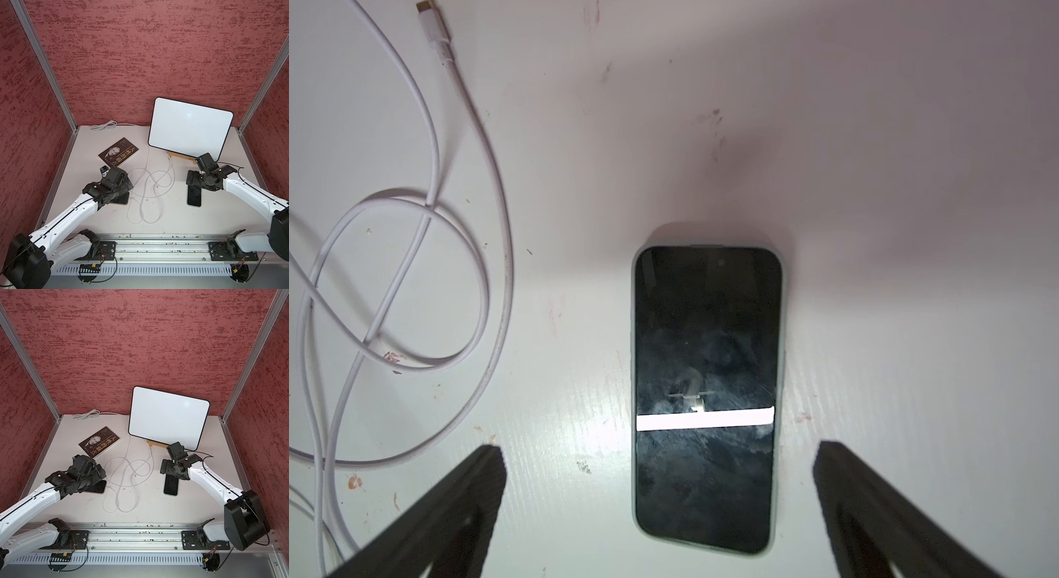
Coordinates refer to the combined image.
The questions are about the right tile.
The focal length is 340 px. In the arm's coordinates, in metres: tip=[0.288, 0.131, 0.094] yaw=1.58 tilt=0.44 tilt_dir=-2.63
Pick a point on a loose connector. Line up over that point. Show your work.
Loose connector: at (430, 12)
Spot straight below the gripper: (690, 370)
Offset right in the picture ≈ -0.146 m
Offset up in the picture ≈ 0.176 m
Picture right, in the arm's axes = (cos(yaw), sin(yaw)) = (cos(1.58), sin(1.58)) = (-0.009, 1.000)
Picture up, in the arm's axes = (-sin(yaw), cos(yaw)) = (-1.000, -0.009)
Move = offset right · picture right + offset up · picture up = -0.146 · (-0.009, 1.000) + 0.176 · (-1.000, -0.009) = (-0.175, -0.148) m
Goal = tip + move = (0.288, 0.131) + (-0.175, -0.148) = (0.113, -0.017) m
Distance to move = √((-0.175)² + (-0.148)²) = 0.229 m
Lined up already (within 0.02 m)? 0.229 ≥ 0.02, so no
